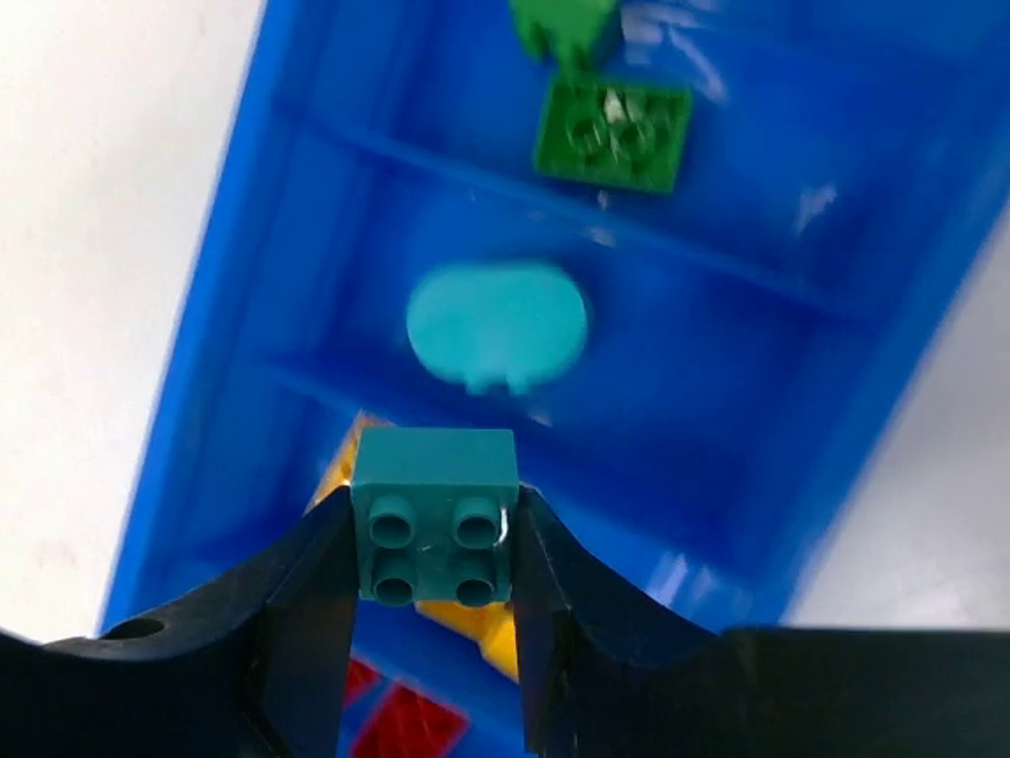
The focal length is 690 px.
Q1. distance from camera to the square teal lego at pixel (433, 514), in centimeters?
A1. 13.0 cm.

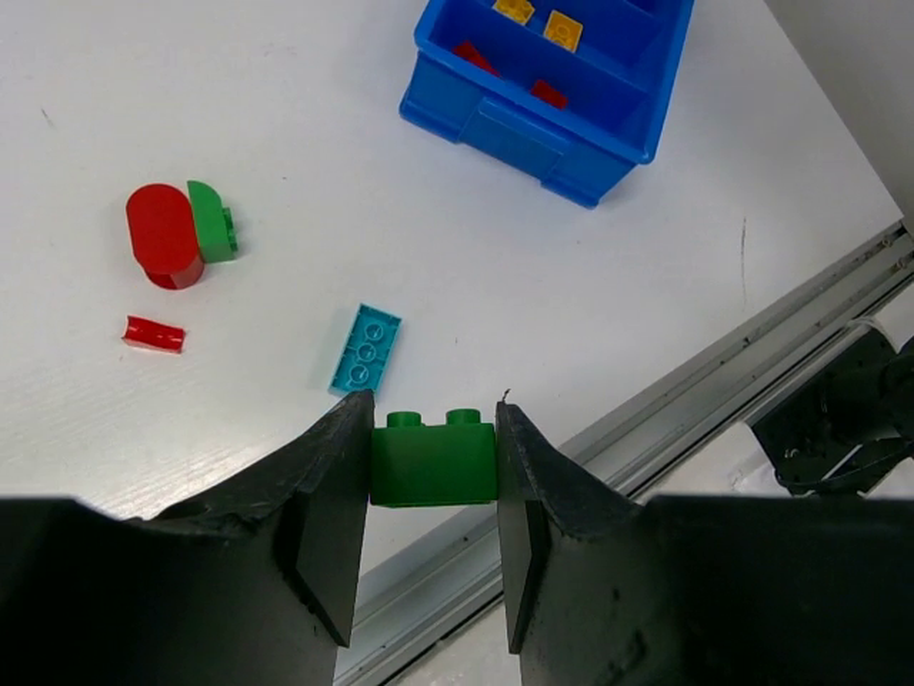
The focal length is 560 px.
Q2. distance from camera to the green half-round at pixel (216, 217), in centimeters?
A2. 36.8 cm.

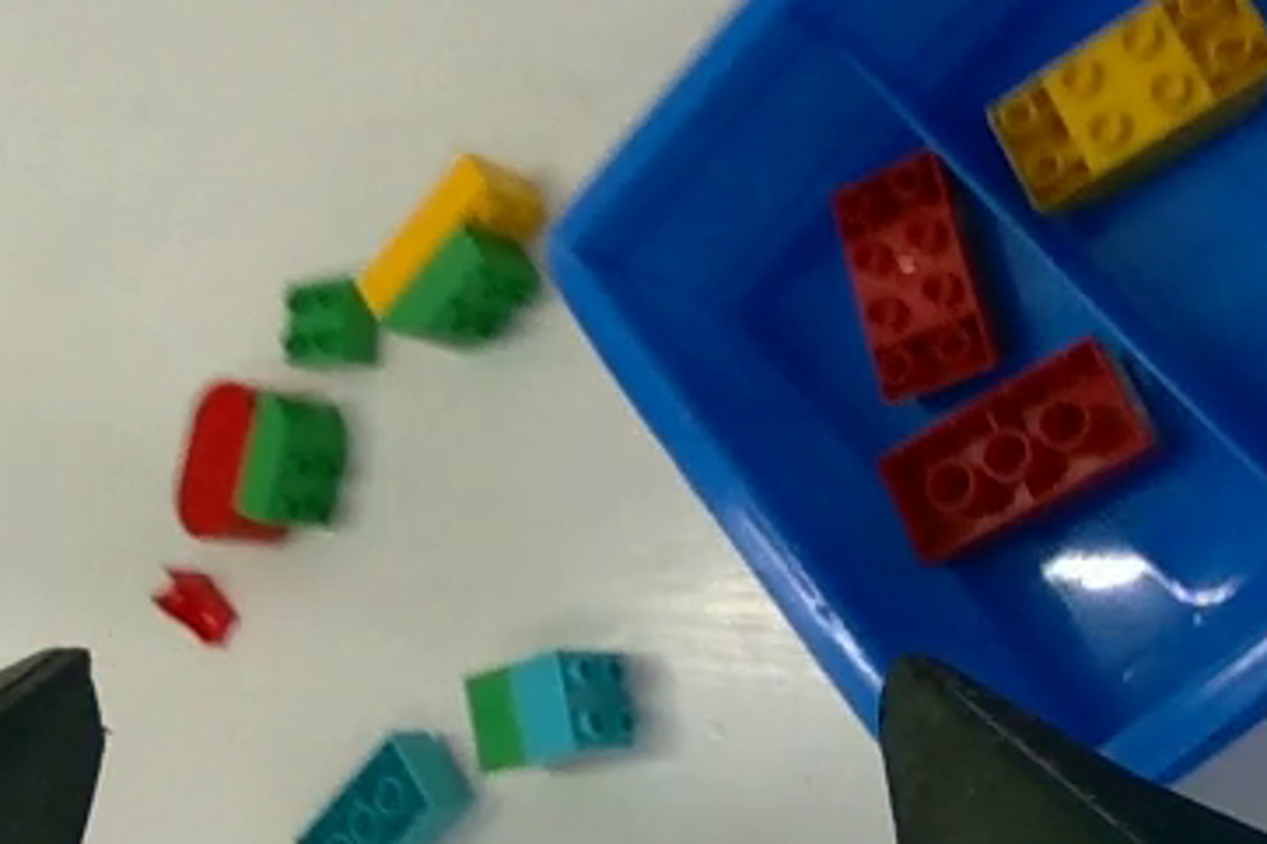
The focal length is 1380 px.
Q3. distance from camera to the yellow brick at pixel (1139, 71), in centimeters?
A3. 33.3 cm.

